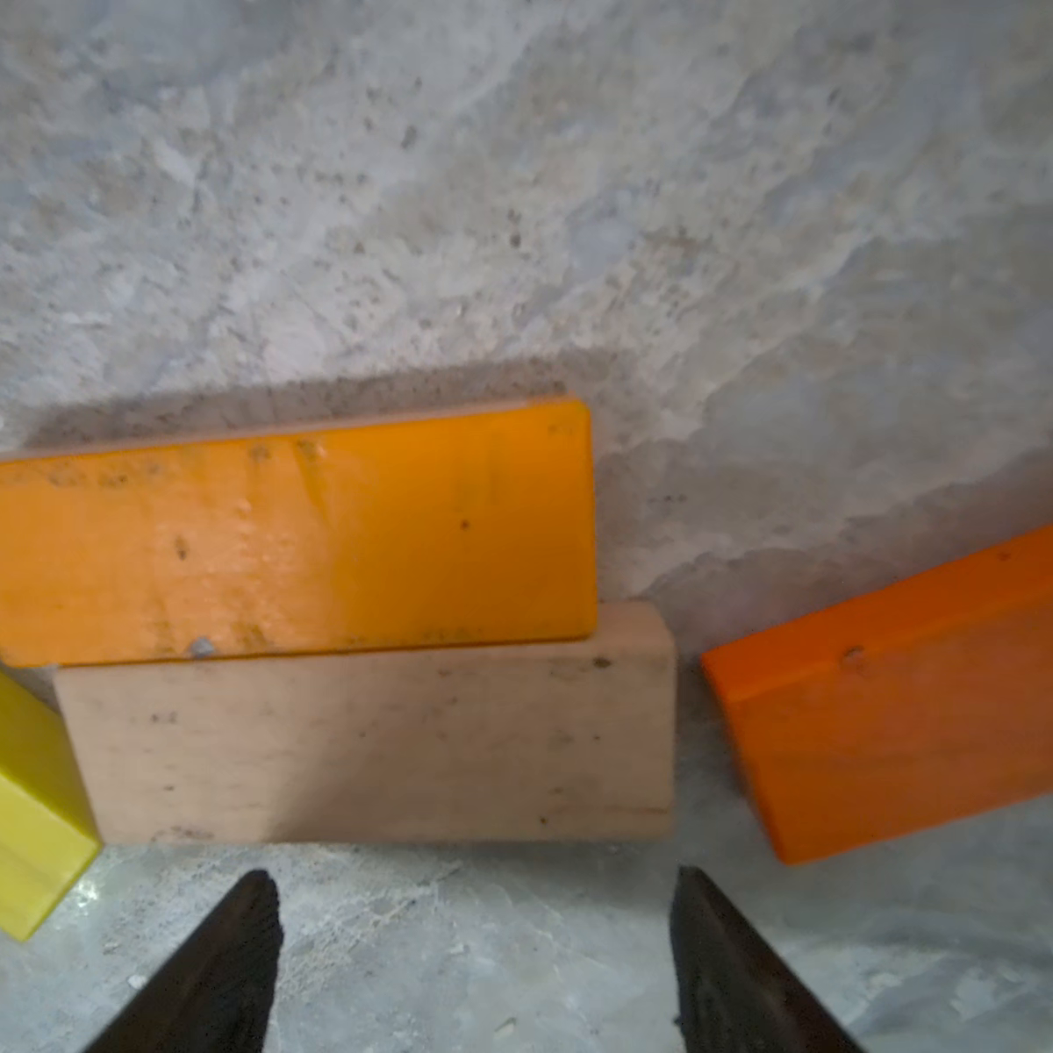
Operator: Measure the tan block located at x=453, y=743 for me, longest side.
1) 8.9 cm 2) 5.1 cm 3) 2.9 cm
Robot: 1) 8.9 cm
